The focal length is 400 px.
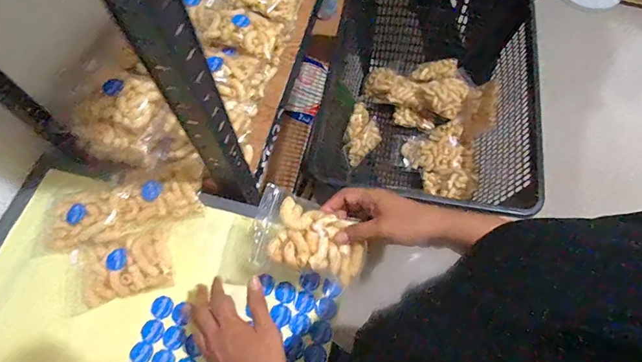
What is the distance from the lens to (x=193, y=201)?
1.841 ft

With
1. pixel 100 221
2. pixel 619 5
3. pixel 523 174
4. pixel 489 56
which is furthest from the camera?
pixel 619 5

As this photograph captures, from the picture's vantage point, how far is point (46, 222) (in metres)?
0.552

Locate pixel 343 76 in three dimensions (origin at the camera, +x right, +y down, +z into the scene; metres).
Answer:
(0.062, -0.280, 1.057)

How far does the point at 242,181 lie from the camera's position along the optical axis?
2.044ft

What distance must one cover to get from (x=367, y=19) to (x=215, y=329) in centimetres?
84.7

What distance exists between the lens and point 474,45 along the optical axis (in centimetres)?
93.4

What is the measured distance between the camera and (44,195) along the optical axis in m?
0.568

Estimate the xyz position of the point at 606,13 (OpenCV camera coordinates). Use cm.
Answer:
(120.8, -70.9, 164.5)

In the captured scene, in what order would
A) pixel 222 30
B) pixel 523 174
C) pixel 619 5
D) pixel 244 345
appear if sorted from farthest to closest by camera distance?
pixel 619 5 → pixel 523 174 → pixel 222 30 → pixel 244 345

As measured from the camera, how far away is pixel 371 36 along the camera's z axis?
1.030 m

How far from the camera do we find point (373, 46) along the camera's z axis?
3.422ft

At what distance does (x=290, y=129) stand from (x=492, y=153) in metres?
0.493

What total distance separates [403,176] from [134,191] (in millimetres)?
618

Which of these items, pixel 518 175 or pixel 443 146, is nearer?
pixel 518 175

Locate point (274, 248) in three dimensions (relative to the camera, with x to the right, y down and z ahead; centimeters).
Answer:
(-5.4, 7.8, 46.4)

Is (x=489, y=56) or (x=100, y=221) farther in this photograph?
(x=489, y=56)

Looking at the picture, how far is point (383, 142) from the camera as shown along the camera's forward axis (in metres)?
1.027

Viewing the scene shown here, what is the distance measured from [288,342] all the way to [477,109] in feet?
2.241

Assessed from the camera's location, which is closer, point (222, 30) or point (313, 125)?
point (222, 30)

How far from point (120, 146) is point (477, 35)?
787 millimetres

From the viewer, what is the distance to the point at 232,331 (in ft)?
1.406

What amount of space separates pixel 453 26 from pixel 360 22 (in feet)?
0.780
